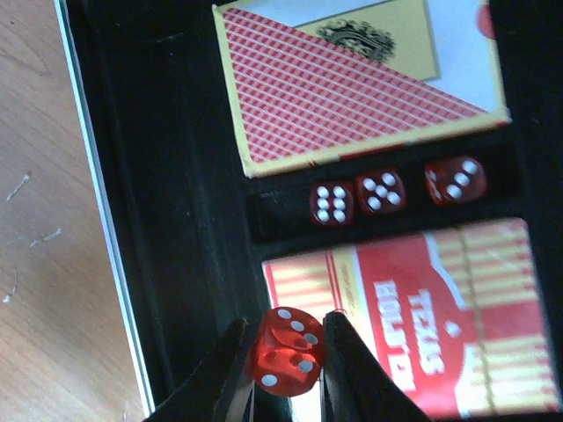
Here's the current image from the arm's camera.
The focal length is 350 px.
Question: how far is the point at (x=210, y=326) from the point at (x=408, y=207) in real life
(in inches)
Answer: 3.9 in

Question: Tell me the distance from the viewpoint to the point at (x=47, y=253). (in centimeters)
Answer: 17.3 cm

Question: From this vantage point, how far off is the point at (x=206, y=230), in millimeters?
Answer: 152 mm

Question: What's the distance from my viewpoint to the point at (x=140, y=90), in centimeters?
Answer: 14.2 cm

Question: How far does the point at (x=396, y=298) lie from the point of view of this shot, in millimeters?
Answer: 119 mm

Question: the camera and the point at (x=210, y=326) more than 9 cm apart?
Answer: yes

